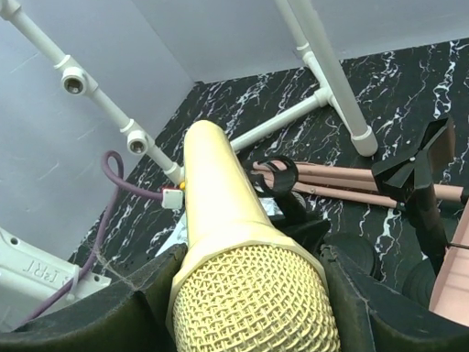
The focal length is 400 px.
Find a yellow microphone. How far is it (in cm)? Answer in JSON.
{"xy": [252, 328], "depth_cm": 9.6}
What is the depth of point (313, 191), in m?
0.64
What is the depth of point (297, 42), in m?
0.89
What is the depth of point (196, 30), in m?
1.01
